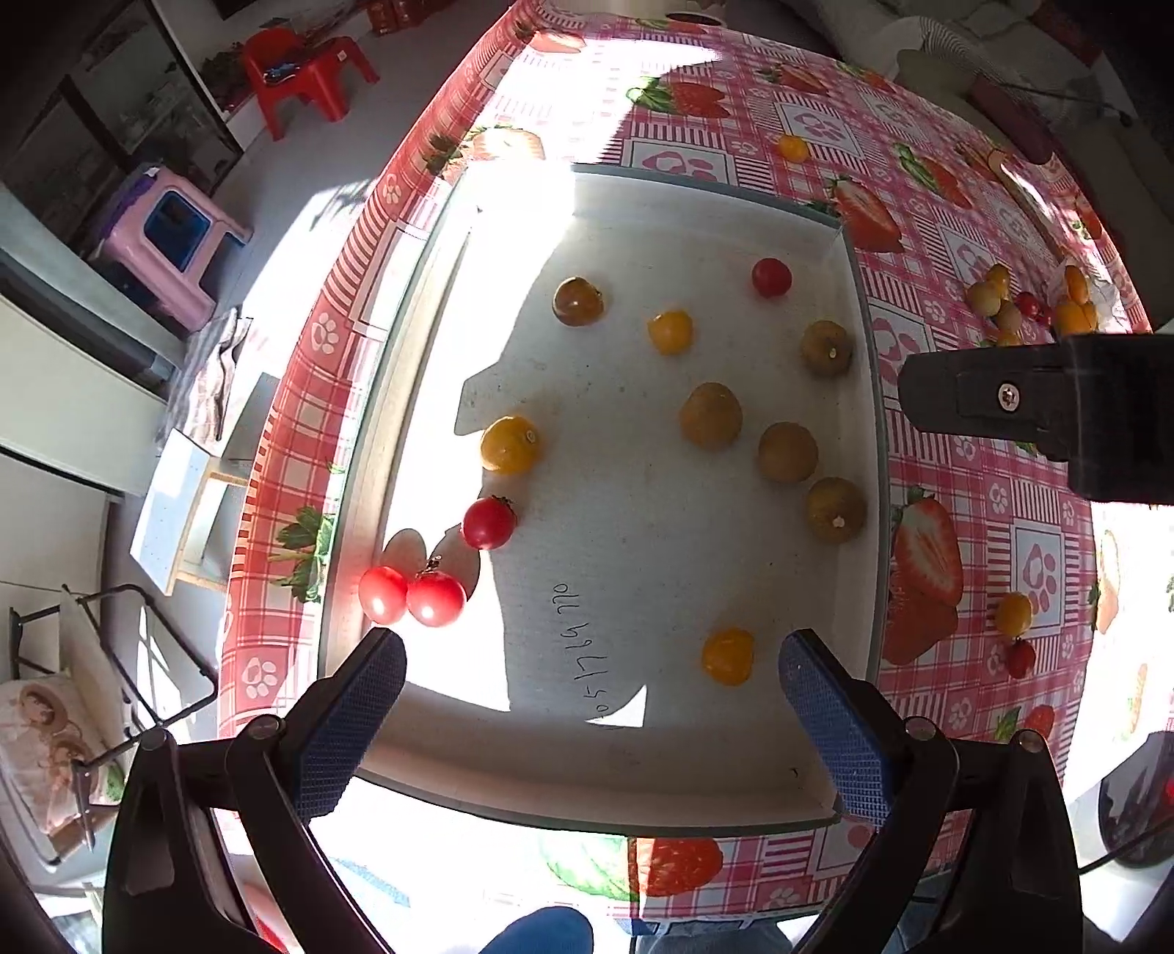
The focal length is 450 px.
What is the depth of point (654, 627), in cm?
17.4
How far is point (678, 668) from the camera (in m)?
0.171
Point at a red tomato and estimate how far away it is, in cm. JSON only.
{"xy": [491, 521], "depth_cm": 16.6}
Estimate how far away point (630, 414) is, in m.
0.192
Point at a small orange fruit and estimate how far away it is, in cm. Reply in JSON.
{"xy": [727, 654], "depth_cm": 16.0}
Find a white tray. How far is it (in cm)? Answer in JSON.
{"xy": [646, 541], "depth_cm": 18.1}
